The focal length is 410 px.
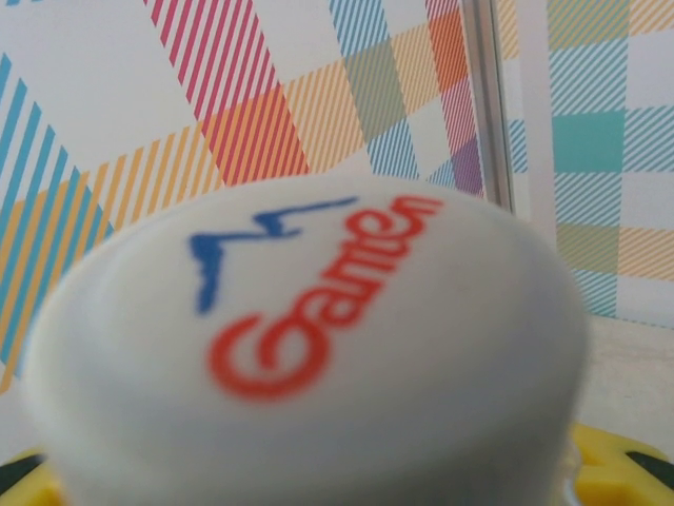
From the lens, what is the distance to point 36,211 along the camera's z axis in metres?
0.23

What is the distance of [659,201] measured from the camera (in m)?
0.56

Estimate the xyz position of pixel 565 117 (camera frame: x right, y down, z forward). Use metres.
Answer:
(0.331, -0.193, 0.579)

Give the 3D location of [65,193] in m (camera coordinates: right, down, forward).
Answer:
(-0.154, -0.035, 0.238)

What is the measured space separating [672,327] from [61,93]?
0.82 metres

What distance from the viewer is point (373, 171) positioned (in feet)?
1.48

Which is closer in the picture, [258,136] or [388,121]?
[258,136]

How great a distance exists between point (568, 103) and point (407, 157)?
0.27 metres

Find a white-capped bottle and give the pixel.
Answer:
[305,348]

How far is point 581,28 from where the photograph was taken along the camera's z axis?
513 mm

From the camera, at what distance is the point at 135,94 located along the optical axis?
0.851 ft

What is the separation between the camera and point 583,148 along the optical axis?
585 millimetres

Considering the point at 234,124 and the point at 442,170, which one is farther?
the point at 442,170

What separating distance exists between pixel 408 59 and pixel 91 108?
0.35 m

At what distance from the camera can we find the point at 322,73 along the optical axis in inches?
14.84

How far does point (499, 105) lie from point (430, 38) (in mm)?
174

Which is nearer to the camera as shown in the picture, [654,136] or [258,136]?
[258,136]

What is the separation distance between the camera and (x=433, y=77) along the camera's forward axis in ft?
1.71
